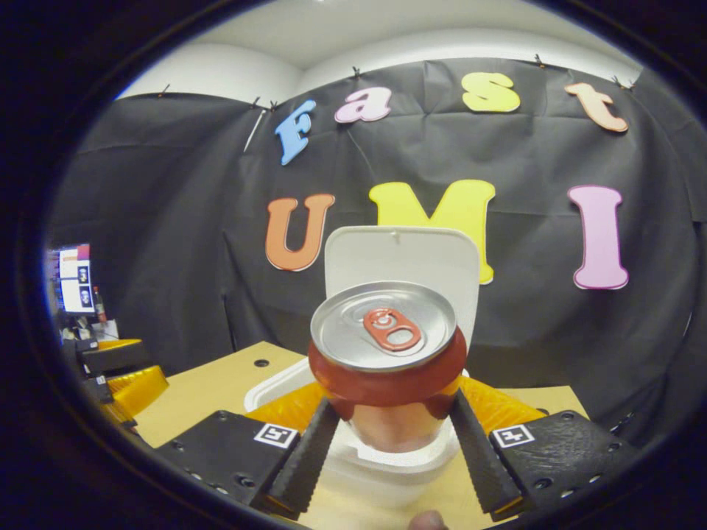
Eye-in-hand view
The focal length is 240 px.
The estimated depth of the spot at pixel (536, 166) from the camera is 41 cm.
The pop can near (386, 353) appears at a camera distance of 8 cm.
Along the optical axis, the spot at pixel (339, 154) is offset behind the spot at pixel (378, 433) by 65 cm.
Measured from the camera, the spot at pixel (247, 240) is 94 cm away.
As the crow flies, the pop can near (386, 353) to the open bin near (269, 386) is 21 cm.
In this image, the depth of the spot at pixel (490, 254) is roughly 49 cm.
The actual distance between the spot at pixel (350, 333) and the spot at pixel (384, 259) is close to 19 cm.
The spot at pixel (339, 154) and the spot at pixel (378, 433) sit about 84 cm from each other.
